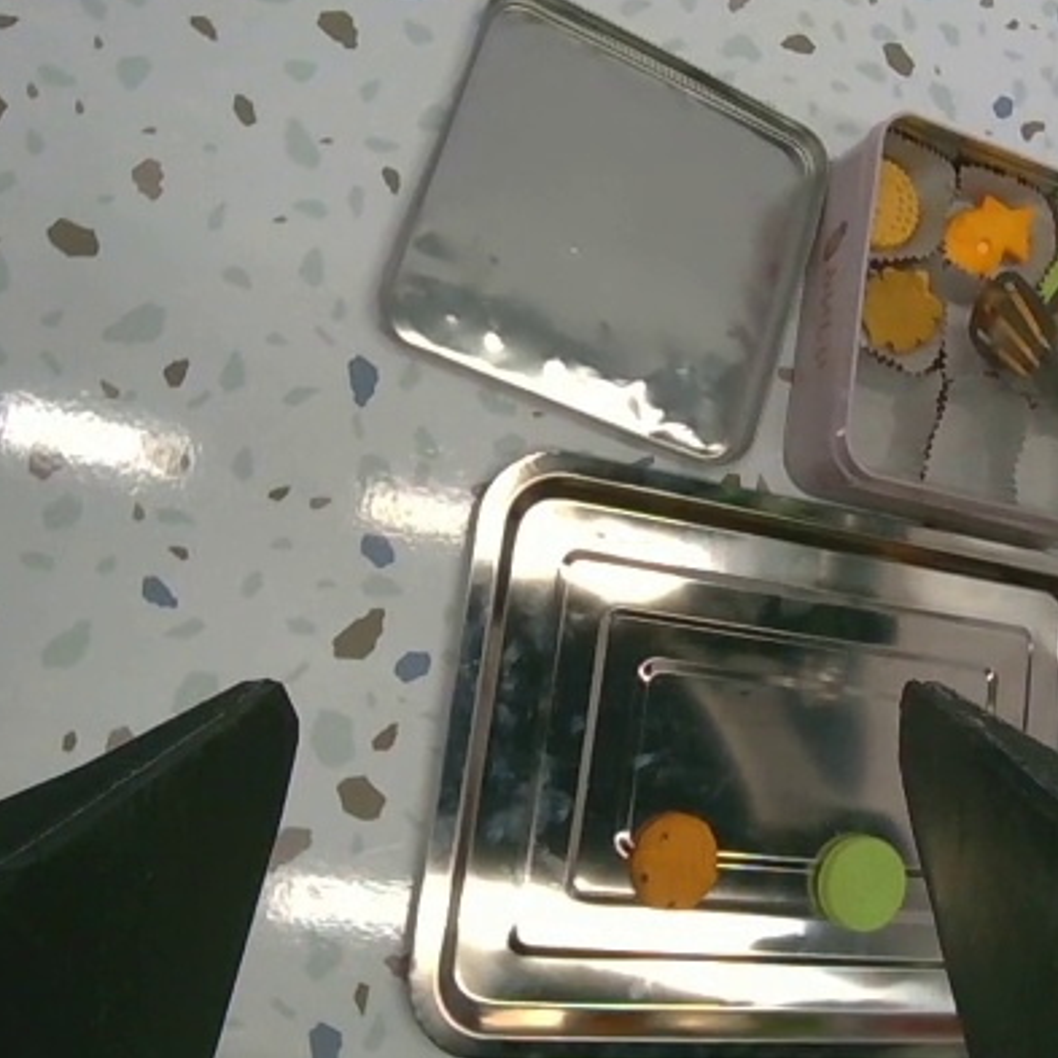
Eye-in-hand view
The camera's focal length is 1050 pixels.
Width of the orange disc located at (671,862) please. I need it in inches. Close to 1.6 inches.
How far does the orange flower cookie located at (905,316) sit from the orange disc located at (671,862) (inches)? It's about 11.2 inches.
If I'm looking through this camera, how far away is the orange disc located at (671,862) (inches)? The depth is 18.4 inches.
